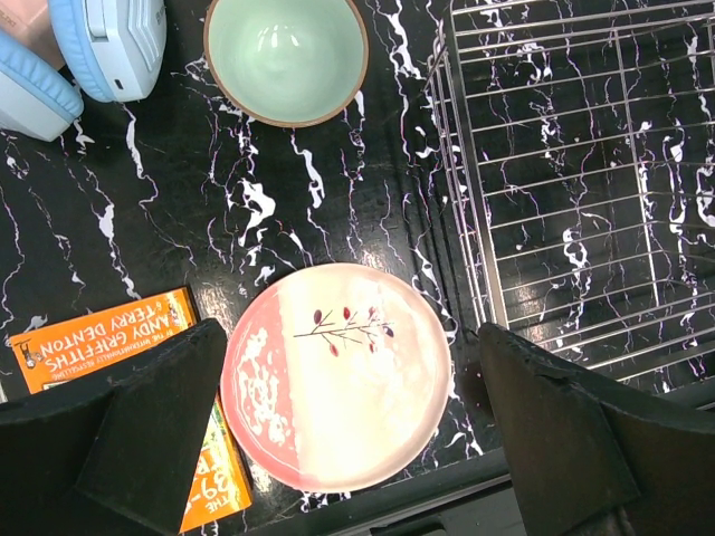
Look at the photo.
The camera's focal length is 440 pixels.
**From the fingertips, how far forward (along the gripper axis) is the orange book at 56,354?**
Approx. 0.085 meters

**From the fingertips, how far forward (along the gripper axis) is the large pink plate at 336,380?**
Approx. 0.100 meters

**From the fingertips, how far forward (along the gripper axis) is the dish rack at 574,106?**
Approx. 0.330 meters

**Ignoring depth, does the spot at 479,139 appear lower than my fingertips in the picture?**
No

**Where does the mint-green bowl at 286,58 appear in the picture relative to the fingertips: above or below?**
Above

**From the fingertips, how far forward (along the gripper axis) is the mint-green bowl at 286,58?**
Approx. 0.279 meters

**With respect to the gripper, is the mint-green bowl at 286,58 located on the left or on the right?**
Left

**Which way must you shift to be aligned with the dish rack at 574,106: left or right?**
Right

